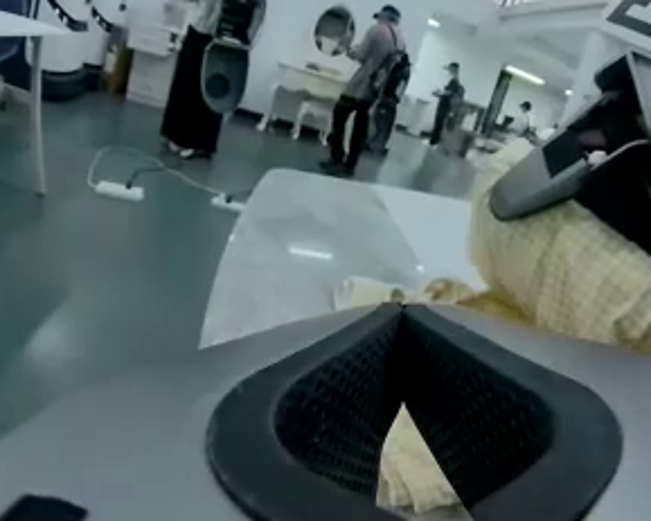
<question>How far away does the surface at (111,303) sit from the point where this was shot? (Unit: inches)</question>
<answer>45.7 in</answer>
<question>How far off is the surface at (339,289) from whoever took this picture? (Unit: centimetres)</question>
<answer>32.9 cm</answer>
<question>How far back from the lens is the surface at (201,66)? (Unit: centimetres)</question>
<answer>193.6 cm</answer>
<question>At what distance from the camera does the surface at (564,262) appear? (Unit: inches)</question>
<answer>6.7 in</answer>
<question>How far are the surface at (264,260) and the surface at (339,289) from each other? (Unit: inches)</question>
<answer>3.2 in</answer>
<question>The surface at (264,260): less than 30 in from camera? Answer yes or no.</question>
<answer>yes</answer>
